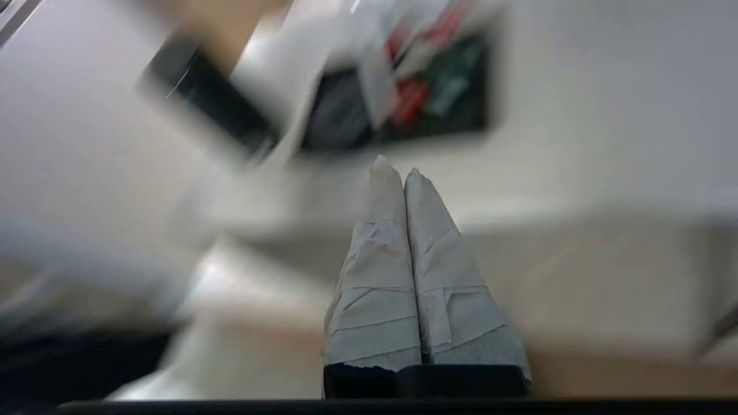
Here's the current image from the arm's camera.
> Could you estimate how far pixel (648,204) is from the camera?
Around 0.38 meters
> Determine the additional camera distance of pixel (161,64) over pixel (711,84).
Around 0.17 meters
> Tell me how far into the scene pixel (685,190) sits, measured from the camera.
Around 0.37 meters
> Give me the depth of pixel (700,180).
Around 0.37 meters
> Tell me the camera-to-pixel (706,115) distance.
Around 0.39 meters
